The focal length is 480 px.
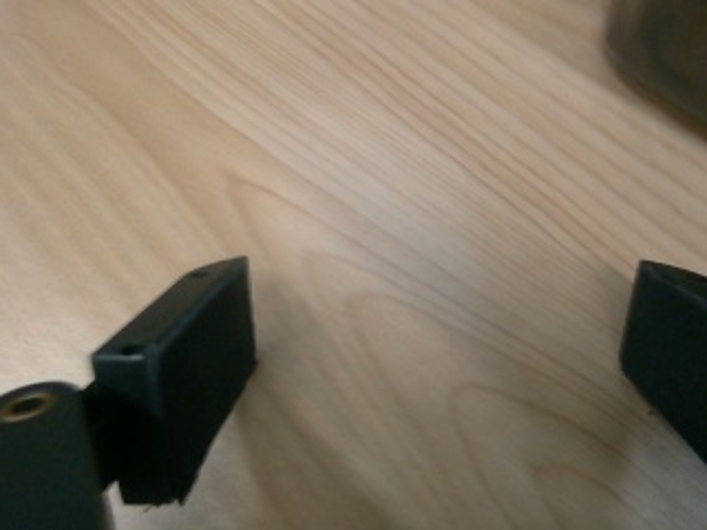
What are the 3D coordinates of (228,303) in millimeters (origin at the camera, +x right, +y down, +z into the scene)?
(-20, 6, 80)

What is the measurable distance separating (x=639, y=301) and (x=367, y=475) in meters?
0.060

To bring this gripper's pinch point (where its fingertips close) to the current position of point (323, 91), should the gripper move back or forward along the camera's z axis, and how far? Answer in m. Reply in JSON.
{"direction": "forward", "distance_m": 0.030}

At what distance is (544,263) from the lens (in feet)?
0.361

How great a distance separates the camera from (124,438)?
0.063 metres

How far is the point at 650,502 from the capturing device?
8.5 cm

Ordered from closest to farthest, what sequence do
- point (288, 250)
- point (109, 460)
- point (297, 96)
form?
1. point (109, 460)
2. point (288, 250)
3. point (297, 96)

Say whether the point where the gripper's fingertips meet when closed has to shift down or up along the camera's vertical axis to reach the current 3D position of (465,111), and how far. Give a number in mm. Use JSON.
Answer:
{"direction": "up", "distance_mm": 50}

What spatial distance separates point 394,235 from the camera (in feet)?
0.383

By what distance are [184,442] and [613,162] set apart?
0.119 meters

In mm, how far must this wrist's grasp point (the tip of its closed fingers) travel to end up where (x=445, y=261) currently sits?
8

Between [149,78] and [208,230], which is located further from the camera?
[149,78]

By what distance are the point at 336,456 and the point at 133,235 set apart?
2.87 inches

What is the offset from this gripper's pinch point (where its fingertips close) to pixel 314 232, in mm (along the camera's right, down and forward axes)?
(-27, -14, 7)

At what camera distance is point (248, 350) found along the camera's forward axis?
0.315 ft

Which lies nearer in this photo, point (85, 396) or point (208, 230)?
point (85, 396)

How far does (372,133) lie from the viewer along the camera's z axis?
13.2 cm

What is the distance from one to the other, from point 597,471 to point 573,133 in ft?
0.285

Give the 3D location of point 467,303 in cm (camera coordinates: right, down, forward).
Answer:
(2.6, 0.9, 10.7)

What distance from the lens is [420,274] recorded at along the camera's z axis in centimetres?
11.1

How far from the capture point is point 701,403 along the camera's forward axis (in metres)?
0.069

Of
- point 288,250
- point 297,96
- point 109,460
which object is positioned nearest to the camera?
point 109,460

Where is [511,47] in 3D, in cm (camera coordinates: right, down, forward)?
(4.9, -6.8, 14.6)

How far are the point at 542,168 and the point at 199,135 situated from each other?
0.306 ft

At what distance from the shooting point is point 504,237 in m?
0.114

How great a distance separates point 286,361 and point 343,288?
0.021 metres
